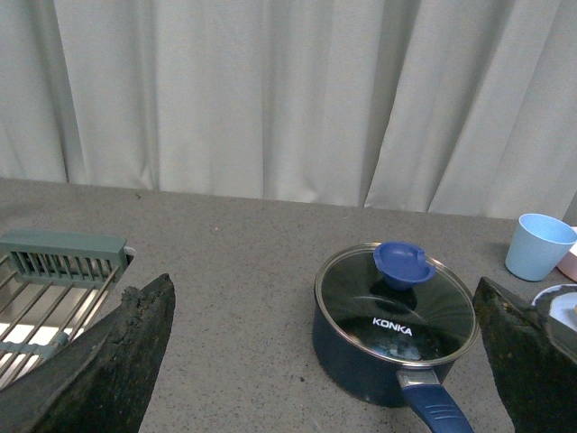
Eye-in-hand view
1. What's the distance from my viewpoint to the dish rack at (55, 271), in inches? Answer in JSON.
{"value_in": 23.1}
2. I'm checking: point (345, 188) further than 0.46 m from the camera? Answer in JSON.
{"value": true}
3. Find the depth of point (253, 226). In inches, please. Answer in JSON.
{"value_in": 24.8}
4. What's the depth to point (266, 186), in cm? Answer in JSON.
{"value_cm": 70.5}
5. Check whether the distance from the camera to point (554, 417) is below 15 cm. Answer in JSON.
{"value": true}
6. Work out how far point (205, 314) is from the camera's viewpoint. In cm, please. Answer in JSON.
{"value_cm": 45.8}
